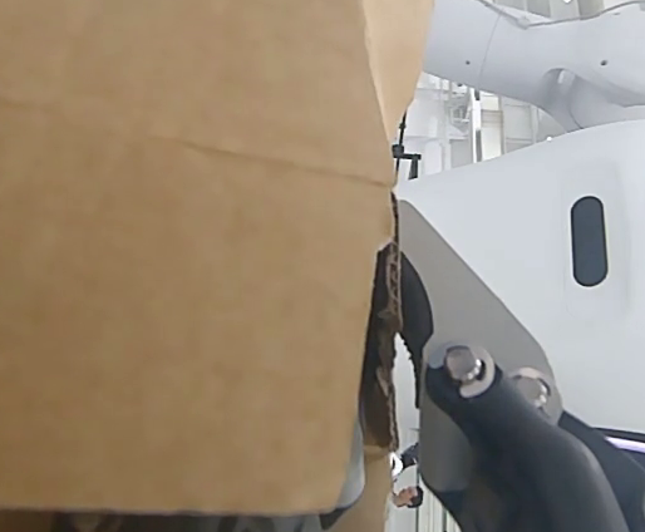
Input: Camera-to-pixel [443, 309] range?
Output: 9.8 cm
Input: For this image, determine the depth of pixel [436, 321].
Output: 9.6 cm
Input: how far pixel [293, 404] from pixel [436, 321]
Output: 3.8 cm
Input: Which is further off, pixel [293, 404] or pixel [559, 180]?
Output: pixel [559, 180]
